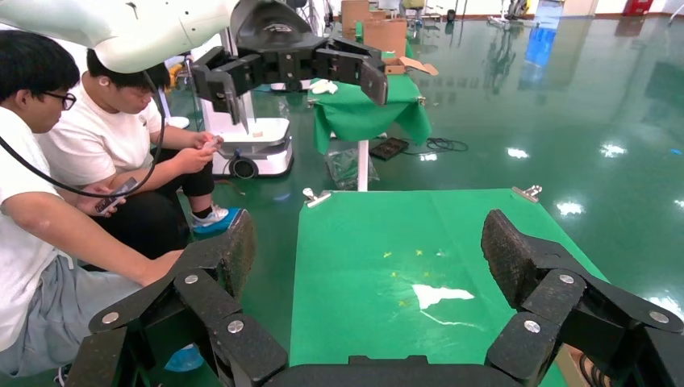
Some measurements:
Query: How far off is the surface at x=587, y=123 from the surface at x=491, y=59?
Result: 207cm or so.
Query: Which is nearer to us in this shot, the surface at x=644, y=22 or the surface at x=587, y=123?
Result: Closer: the surface at x=587, y=123
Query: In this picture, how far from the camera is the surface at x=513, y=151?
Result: About 281cm from the camera.
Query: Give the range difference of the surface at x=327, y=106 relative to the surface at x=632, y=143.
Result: Something like -101cm.
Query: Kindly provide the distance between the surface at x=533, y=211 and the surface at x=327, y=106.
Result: Approximately 122cm.
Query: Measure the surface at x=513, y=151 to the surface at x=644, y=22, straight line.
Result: My estimate is 575cm.
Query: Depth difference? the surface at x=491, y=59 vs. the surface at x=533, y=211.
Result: Roughly 397cm.
